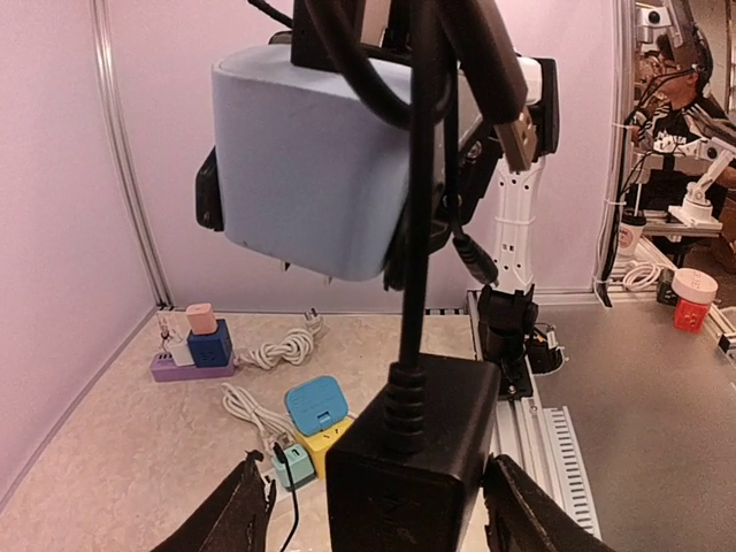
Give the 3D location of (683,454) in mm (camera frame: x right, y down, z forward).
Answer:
(441, 250, 411)

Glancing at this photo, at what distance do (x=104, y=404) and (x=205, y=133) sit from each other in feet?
1.830

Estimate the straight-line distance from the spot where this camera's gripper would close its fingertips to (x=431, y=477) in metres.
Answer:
0.025

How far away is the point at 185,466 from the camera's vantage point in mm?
492

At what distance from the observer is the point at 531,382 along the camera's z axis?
22.96 inches

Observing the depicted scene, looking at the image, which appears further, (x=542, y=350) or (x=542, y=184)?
(x=542, y=184)

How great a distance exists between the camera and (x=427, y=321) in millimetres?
766

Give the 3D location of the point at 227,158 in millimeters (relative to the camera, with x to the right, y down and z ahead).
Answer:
(-29, -24, 78)

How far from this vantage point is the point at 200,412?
59.0cm

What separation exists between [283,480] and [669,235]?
126.7 cm

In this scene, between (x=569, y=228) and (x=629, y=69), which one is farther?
(x=569, y=228)

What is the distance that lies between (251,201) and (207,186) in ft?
0.043

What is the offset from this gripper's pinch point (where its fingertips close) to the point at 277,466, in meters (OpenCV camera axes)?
(-0.103, 0.161, 0.319)

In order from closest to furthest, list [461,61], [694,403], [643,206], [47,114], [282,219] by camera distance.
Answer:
[461,61]
[282,219]
[694,403]
[47,114]
[643,206]

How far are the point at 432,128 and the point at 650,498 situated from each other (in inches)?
21.73

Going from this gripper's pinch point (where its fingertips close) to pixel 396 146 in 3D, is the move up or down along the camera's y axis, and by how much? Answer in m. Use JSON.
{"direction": "up", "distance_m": 0.073}

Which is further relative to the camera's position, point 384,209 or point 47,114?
point 47,114

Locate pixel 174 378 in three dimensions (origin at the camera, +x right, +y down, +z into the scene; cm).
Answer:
(-34.8, 18.3, 65.5)

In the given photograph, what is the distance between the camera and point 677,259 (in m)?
1.040

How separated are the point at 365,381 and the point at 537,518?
0.589 meters

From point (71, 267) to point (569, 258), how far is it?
1003 millimetres

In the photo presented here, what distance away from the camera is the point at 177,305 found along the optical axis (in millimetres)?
972

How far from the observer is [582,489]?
1.345ft

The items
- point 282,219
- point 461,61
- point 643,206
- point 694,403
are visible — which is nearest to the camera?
point 461,61

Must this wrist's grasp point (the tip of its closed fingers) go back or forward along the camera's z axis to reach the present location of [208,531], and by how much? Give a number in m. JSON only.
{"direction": "back", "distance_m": 0.033}

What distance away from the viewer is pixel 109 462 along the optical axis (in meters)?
0.486

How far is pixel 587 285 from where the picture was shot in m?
0.798
